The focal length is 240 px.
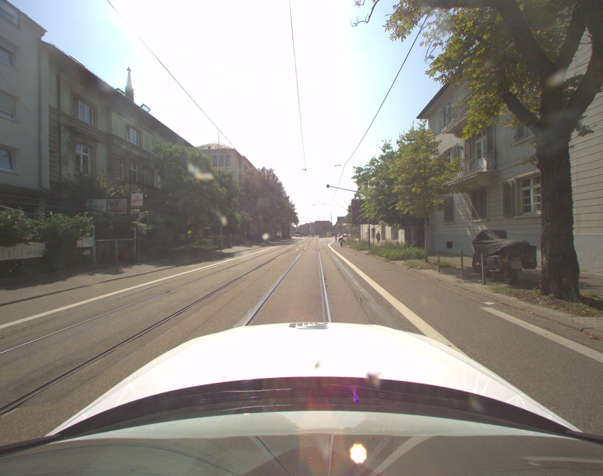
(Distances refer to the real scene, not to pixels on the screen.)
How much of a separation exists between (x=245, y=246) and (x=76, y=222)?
24.4 metres

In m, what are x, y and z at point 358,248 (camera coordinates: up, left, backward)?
(-1.00, -5.83, -24.15)

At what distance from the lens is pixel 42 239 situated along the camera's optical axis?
9.57m

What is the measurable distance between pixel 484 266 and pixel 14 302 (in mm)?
12999

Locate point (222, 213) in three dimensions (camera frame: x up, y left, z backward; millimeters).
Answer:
(2378, 7785, -23654)

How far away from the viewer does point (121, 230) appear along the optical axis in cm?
1459

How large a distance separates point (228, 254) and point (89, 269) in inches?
443

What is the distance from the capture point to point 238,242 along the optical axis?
3682cm

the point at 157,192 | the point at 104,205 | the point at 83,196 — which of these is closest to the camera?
the point at 104,205

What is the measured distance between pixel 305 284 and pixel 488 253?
559cm

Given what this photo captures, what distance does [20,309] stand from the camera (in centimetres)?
584

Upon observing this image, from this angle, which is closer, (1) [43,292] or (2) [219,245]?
(1) [43,292]

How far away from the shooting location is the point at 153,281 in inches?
345

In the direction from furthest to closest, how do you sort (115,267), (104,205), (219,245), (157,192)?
1. (219,245)
2. (157,192)
3. (104,205)
4. (115,267)

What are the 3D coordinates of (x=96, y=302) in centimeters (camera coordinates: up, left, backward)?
(-158, 513, -611)

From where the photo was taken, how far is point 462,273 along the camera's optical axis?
8.72 metres

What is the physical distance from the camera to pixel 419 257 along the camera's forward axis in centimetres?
1360

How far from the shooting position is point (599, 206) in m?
7.50

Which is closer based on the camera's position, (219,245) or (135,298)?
(135,298)

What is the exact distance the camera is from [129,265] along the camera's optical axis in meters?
13.8

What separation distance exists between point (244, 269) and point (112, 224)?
9827mm

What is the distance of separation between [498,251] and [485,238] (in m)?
0.56

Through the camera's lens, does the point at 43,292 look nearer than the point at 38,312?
No
